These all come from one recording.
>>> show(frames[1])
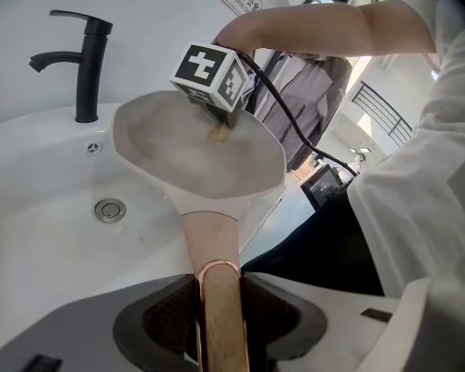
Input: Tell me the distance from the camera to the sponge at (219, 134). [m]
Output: About 0.330 meters
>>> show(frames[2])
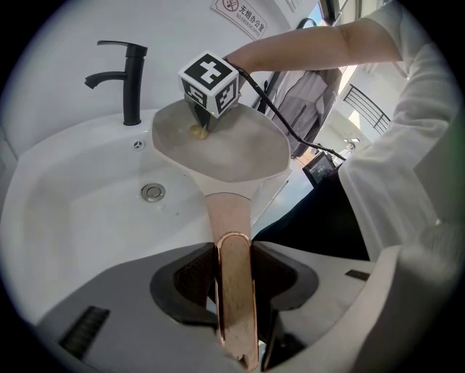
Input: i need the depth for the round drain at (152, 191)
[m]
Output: About 0.226 meters
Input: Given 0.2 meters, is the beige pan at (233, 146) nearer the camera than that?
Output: Nope
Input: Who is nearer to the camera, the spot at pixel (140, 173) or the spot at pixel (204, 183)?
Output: The spot at pixel (204, 183)
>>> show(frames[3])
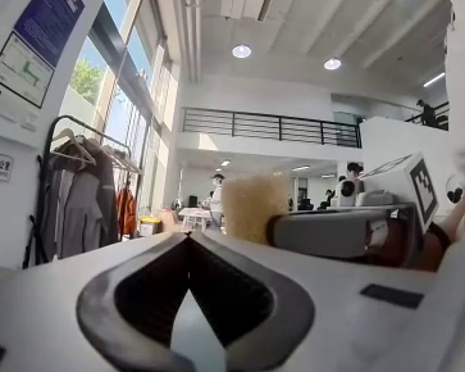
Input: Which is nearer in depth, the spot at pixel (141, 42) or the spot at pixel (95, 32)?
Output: The spot at pixel (95, 32)
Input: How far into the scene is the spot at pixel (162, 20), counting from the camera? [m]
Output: About 2.782 meters
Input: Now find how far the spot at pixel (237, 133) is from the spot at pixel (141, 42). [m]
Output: About 3.415 meters
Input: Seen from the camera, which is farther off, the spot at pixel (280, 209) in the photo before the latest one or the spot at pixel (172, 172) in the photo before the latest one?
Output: The spot at pixel (280, 209) in the photo before the latest one
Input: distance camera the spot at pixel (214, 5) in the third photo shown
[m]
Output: About 3.247 meters
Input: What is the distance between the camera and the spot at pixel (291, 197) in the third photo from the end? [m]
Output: About 2.304 meters
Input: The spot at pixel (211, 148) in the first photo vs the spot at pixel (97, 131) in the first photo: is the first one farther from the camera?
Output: Yep
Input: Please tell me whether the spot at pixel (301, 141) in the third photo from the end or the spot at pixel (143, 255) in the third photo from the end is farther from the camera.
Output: The spot at pixel (301, 141) in the third photo from the end
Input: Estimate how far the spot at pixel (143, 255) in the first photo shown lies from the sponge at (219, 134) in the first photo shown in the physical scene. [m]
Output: About 0.300 meters
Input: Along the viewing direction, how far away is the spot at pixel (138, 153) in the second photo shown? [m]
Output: About 0.209 meters
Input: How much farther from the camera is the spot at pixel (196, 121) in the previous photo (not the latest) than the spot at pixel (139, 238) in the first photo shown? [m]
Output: 0.090 meters
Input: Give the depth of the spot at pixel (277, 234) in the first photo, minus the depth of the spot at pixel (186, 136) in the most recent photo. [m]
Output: -3.501 meters
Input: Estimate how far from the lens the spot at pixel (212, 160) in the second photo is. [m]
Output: About 0.277 meters
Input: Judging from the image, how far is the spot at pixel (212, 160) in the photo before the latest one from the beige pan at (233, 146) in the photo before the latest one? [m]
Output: About 0.081 meters
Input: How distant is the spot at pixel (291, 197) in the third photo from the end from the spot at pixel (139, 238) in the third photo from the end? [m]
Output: About 2.419 meters
